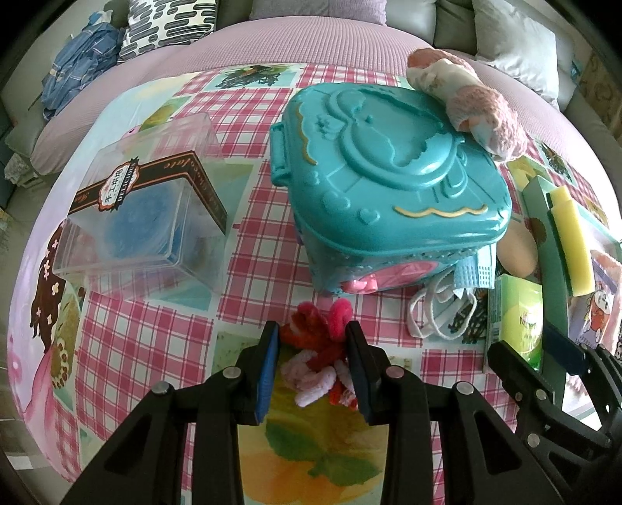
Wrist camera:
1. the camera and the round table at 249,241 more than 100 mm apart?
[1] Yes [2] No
[1]
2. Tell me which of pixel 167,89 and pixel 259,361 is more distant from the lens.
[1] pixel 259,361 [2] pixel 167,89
[2]
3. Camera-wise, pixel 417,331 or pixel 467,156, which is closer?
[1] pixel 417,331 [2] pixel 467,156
[2]
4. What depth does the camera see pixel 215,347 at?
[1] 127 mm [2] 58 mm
[1]
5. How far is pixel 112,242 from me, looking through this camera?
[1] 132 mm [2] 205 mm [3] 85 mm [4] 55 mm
[3]
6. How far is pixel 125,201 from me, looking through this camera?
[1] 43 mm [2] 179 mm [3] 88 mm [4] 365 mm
[3]
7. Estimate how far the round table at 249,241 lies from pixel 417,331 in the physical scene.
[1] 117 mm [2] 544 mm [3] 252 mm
[1]
